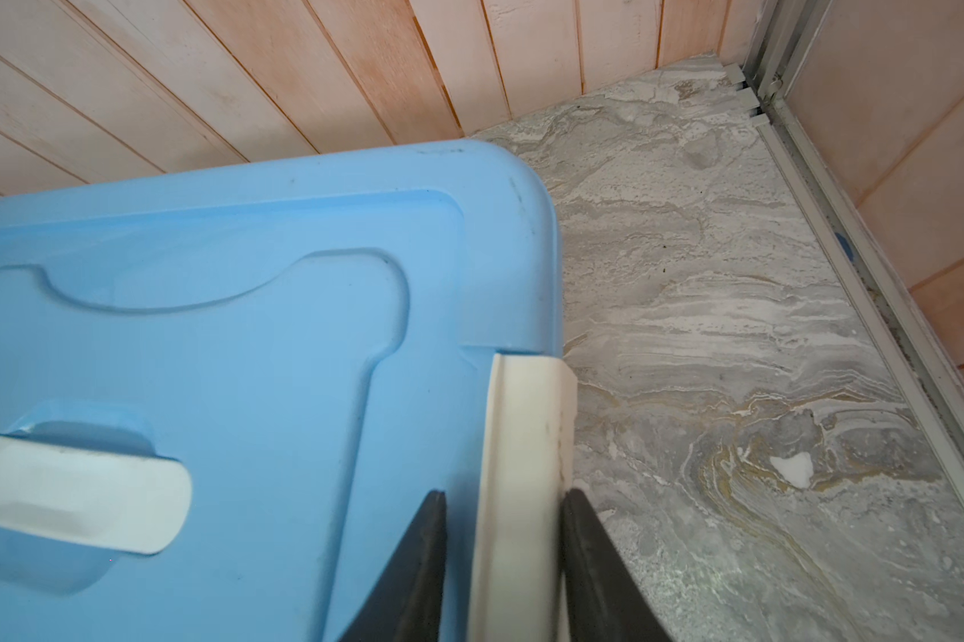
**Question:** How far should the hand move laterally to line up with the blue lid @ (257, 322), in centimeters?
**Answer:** 8.3 left

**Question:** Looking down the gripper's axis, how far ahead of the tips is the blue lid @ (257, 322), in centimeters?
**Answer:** 5.3

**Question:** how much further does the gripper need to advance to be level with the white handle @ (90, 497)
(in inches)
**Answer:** 0.9

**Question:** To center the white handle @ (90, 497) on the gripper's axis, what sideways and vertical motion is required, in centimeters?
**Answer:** 13.2 left; 2.4 down

